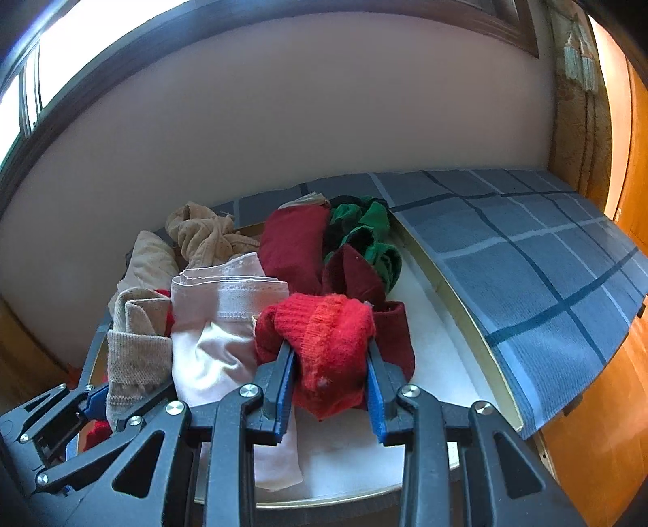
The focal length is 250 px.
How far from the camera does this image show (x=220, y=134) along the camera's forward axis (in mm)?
277

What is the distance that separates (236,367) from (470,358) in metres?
0.135

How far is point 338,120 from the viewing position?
0.970 feet

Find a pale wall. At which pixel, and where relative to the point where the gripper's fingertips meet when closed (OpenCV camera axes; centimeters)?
(284, 122), offset (-5.8, -24.6, 15.6)

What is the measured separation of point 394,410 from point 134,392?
124 millimetres

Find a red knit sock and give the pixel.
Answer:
[328, 345]

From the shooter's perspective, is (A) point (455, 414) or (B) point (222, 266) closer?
(A) point (455, 414)

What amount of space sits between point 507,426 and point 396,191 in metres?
0.299

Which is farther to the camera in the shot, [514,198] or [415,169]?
[415,169]

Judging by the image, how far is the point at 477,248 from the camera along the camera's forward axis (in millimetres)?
212

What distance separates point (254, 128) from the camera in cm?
28.3

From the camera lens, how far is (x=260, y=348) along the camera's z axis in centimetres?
11.2

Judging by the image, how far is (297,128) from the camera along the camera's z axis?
0.967 feet

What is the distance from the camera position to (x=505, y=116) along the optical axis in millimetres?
301

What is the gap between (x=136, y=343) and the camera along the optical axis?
3.53 inches

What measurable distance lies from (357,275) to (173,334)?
4.06 inches

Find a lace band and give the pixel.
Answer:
(227,313)

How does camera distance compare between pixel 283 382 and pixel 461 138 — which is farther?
pixel 461 138

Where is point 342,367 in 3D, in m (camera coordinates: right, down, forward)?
(0.006, 0.032, 0.086)

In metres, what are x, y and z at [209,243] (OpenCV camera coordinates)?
(-0.091, -0.027, 0.177)

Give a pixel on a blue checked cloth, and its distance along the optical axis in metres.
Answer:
(527, 260), 0.190 metres
